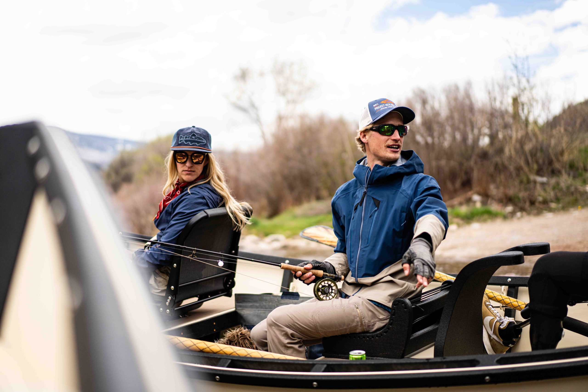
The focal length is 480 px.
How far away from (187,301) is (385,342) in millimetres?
2178

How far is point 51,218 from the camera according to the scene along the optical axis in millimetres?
854

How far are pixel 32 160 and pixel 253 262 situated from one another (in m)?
4.14

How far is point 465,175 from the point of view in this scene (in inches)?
453

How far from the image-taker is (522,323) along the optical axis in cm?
267

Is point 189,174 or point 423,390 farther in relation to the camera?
point 189,174

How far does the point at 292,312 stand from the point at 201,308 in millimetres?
1599

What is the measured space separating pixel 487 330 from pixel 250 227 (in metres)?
12.3

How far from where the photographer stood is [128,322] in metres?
0.75

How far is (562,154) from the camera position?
399 inches

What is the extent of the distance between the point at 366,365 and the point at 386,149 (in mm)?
1218

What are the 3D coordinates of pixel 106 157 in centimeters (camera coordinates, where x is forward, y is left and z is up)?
(110, 43, 9)

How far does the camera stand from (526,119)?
34.4 feet

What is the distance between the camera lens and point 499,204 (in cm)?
1055

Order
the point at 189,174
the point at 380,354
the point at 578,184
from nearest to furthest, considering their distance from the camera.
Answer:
1. the point at 380,354
2. the point at 189,174
3. the point at 578,184

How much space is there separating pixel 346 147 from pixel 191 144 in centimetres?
1123

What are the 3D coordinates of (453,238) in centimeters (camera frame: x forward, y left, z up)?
(1008, -335, -90)

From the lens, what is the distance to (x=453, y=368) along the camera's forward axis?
207 centimetres

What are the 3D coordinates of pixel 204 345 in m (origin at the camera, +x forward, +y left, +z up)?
(2.74, 0.51, -0.85)

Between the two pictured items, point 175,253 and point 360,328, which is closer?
point 360,328

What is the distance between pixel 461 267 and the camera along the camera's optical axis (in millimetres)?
8164

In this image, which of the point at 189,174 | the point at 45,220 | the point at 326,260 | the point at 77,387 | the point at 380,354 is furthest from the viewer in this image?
the point at 189,174

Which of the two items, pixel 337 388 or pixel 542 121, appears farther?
pixel 542 121
